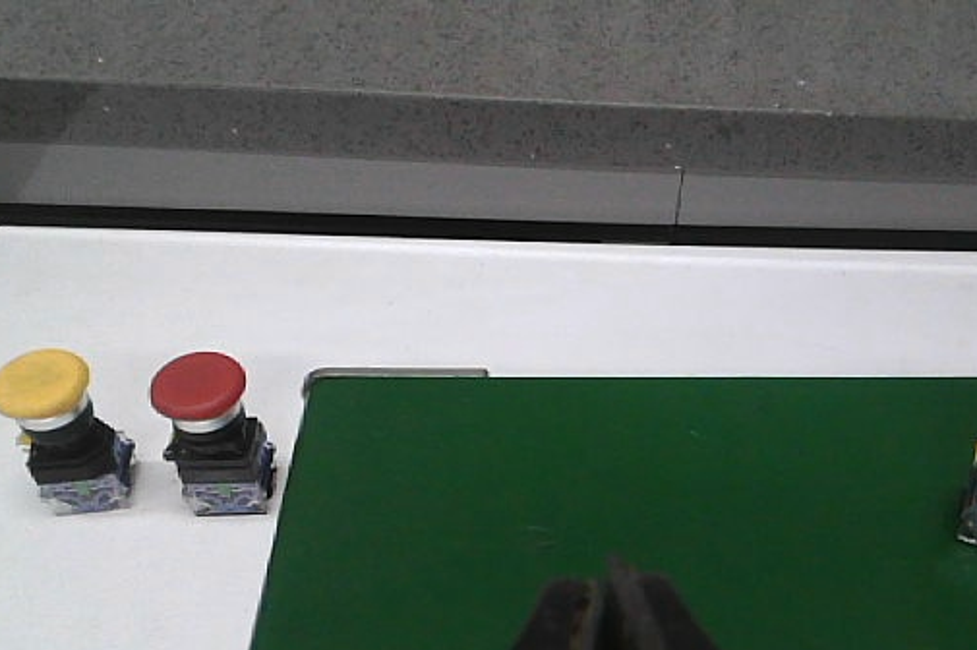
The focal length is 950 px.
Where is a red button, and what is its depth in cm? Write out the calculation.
Position in the image: (196, 387)
Edge pixels: (151, 386), (244, 386)
Apparent size = 244 - 151 = 93 px
True size ≈ 3.7 cm
Depth = focal length · true size / apparent size = 950 · 3.7 / 93 = 37.8 cm
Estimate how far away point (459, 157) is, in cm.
55.4
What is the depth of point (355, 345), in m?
0.525
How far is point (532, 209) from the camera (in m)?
0.586
